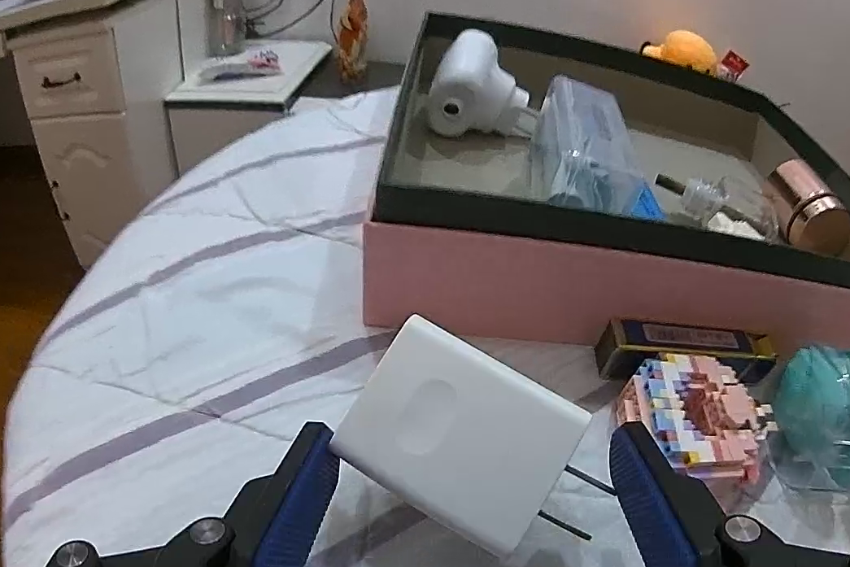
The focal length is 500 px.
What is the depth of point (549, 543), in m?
0.131
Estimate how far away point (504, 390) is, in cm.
11.0
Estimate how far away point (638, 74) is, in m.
0.336
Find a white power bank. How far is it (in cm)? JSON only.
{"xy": [451, 430], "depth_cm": 10.8}
